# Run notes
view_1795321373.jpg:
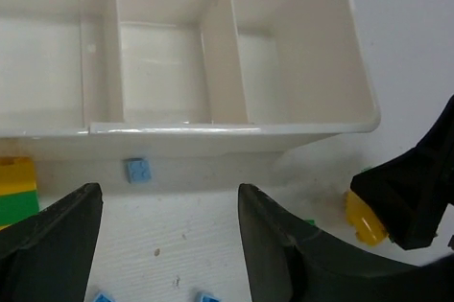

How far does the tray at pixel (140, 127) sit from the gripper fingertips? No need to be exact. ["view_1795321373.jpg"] The separation between the fingertips and the tray at pixel (140, 127) measures 7 cm.
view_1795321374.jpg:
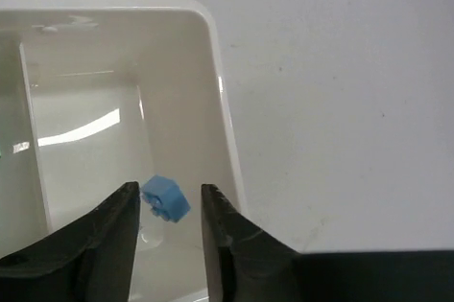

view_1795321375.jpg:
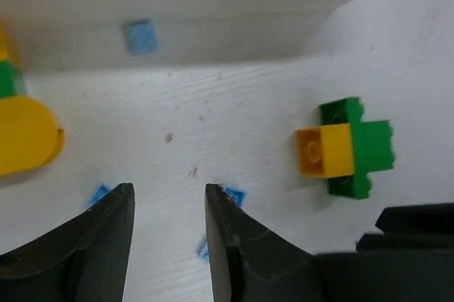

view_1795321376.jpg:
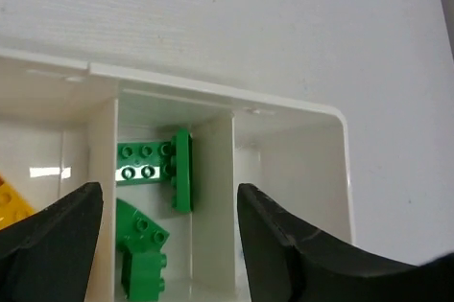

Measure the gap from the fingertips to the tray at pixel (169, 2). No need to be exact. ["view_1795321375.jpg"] The gap from the gripper tips to the tray at pixel (169, 2) is around 11 cm.
